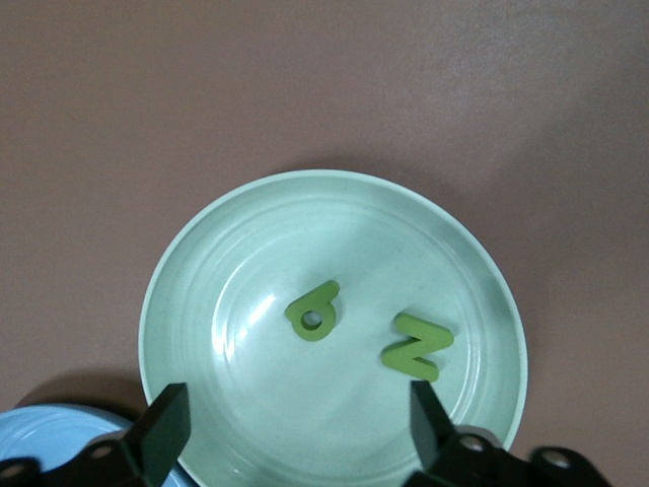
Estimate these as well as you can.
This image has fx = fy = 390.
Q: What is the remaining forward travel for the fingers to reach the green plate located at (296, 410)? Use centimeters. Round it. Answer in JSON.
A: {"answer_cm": 6}
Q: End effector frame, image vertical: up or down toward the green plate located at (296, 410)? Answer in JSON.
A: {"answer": "down"}
